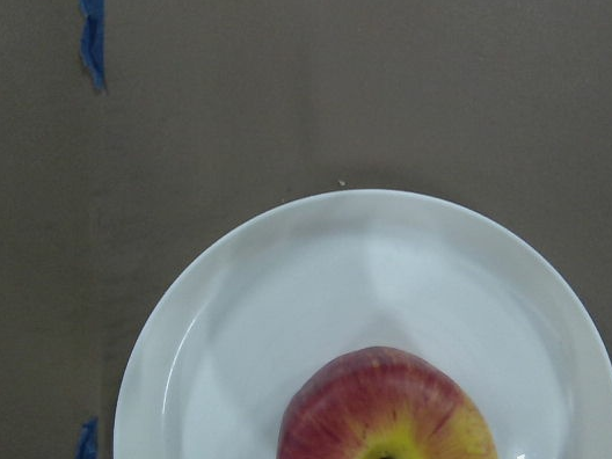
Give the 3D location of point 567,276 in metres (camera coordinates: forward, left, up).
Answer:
(0.211, -0.105, -0.019)

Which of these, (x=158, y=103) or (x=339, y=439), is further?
(x=158, y=103)

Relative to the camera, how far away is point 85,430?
213 mm

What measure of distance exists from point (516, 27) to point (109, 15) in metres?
0.162

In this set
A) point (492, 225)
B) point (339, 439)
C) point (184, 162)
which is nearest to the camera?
point (339, 439)

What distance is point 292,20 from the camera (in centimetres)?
21.8

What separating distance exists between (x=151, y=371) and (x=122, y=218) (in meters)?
0.061

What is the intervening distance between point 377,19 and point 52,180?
14.3 centimetres

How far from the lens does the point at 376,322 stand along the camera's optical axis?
20.7cm

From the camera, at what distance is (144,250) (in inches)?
8.49

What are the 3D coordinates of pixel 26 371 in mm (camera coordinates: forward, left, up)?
(215, 110, -56)

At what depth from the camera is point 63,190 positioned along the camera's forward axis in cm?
21.7

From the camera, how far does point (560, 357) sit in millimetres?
200

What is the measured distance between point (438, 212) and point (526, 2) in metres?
0.095

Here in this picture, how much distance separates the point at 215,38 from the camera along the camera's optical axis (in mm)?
218

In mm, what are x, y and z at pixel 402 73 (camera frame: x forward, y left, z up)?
(216, -39, 62)

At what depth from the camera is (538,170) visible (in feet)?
0.699

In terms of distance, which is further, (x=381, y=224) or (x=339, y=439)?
(x=381, y=224)

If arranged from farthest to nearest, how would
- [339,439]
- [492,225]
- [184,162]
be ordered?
[184,162]
[492,225]
[339,439]

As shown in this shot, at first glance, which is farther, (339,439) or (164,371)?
(164,371)

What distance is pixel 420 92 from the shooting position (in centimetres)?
21.6

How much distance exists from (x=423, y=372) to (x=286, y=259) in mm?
70

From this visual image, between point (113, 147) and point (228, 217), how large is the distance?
0.174ft
